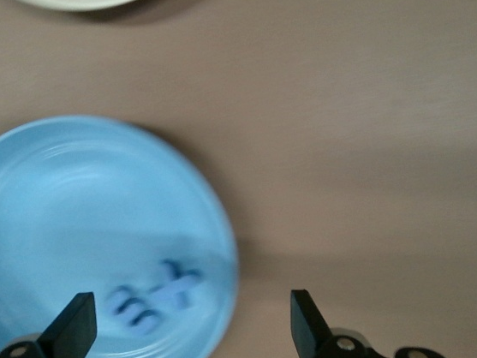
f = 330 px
Input: Up or down in my own frame, to aim at the blue plate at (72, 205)? Use a full sentence.
Output: From the wrist cam's viewpoint, getting the tool on the blue plate means going up.
Input: What side-to-side motion aligns the claw with the blue plate? Use a full sentence.
Output: To line the gripper up with the blue plate, it needs to move 88 millimeters left.
Input: Approach-axis distance from fingertips to the blue plate, please. Use a full sentence.
Output: The along-axis distance from the fingertips to the blue plate works out to 69 millimeters.
